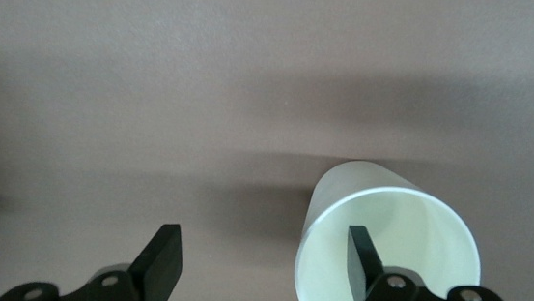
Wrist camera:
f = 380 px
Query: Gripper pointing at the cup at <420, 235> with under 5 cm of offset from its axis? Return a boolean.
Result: false
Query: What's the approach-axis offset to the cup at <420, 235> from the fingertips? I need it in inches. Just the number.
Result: 1.7
